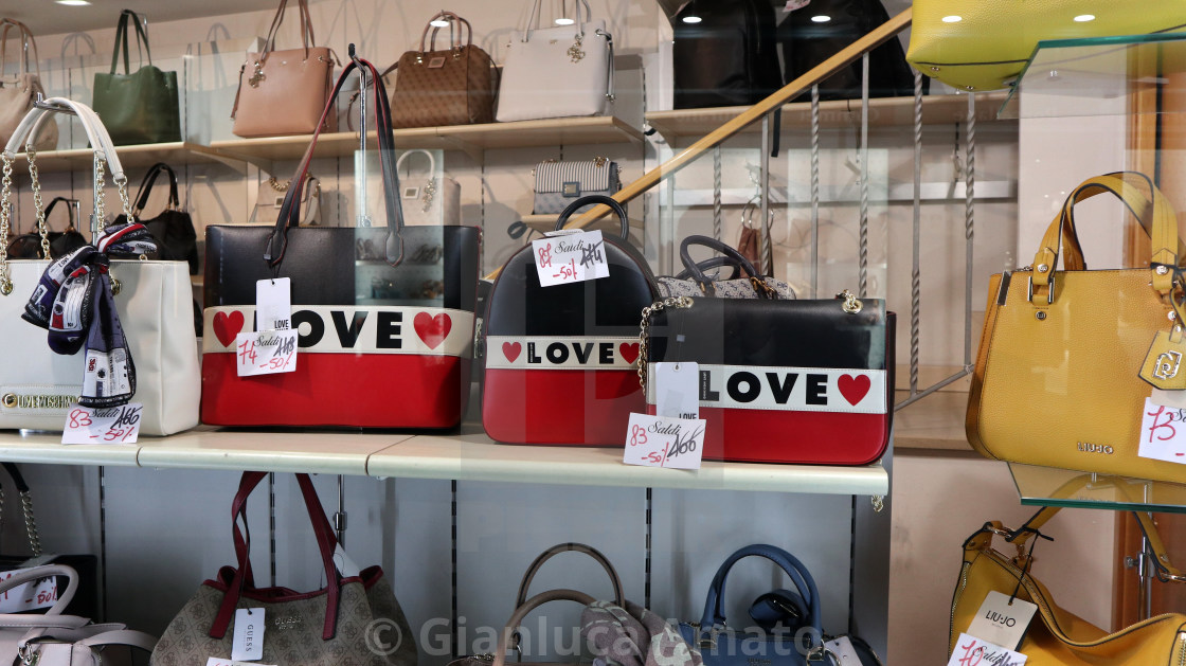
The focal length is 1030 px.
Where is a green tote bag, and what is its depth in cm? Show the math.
Position in the image: (138, 95)
Edge pixels: (120, 14), (148, 142)
Apparent size = √((148 - 120)² + (142 - 14)²) = 131 px
Actual size ≈ 40.3 cm
Distance = focal length × actual size / apparent size = 1030 × 40.3 / 131 = 316.9 cm
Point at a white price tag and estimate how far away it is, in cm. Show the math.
Position in the image: (984, 653)
Edge pixels: (952, 652), (1025, 659)
Apparent size = √((1025 - 952)² + (659 - 652)²) = 73 px
Actual size ≈ 9.0 cm
Distance = focal length × actual size / apparent size = 1030 × 9.0 / 73 = 127.0 cm
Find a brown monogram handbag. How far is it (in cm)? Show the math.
Position in the image: (444, 81)
Edge pixels: (407, 127), (472, 30)
Apparent size = √((472 - 407)² + (127 - 30)²) = 117 px
Actual size ≈ 31.9 cm
Distance = focal length × actual size / apparent size = 1030 × 31.9 / 117 = 280.8 cm
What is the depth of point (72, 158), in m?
2.850
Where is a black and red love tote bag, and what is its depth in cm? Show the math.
Position in the image: (347, 313)
Edge pixels: (201, 366), (475, 270)
Apparent size = √((475 - 201)² + (366 - 270)²) = 290 px
Actual size ≈ 37.7 cm
Distance = focal length × actual size / apparent size = 1030 × 37.7 / 290 = 133.9 cm
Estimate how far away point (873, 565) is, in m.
1.380
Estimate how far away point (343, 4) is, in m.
3.229
